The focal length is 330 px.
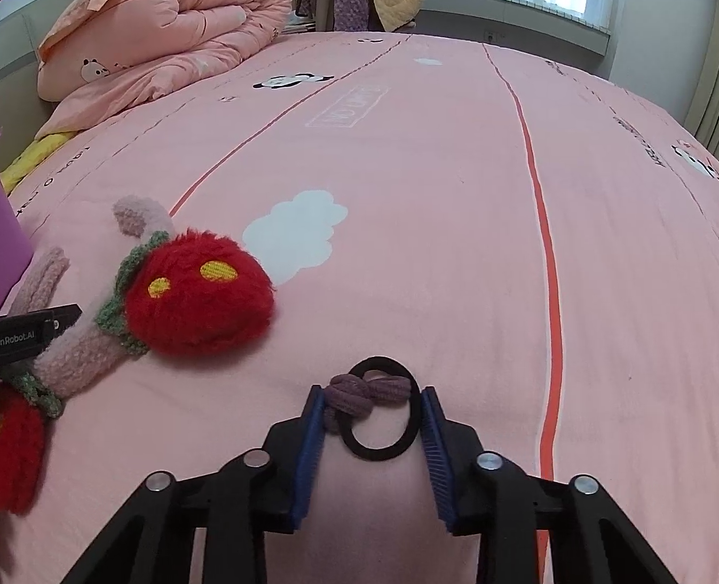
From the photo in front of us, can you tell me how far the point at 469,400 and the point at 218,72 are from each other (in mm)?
897

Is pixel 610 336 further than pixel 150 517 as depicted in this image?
Yes

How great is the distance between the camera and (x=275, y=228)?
0.182m

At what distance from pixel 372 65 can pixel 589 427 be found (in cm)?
61.2

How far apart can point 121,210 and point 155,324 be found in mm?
148

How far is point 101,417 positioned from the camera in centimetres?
10.7

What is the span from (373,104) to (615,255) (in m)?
0.284

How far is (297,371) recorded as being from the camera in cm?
12.3

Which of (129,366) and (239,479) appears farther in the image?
(129,366)

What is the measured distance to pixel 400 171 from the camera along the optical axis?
218 mm

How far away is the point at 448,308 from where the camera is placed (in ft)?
0.461

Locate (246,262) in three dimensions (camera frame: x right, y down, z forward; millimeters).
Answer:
(-44, -12, 124)

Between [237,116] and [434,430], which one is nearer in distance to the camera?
[434,430]

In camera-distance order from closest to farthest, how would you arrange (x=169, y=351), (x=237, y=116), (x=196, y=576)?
(x=196, y=576), (x=169, y=351), (x=237, y=116)

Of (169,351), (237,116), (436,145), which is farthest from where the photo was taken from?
(237,116)

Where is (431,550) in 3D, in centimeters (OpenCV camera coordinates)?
(2.2, 8.1, 7.8)

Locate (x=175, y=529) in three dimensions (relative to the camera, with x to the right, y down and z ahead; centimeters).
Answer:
(-4.2, 5.1, 5.0)

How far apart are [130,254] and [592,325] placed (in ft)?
0.706

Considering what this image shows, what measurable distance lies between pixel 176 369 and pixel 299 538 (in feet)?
0.283

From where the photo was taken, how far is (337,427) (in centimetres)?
10.6

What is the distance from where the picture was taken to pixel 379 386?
0.112m

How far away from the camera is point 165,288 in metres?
0.110

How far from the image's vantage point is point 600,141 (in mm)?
296
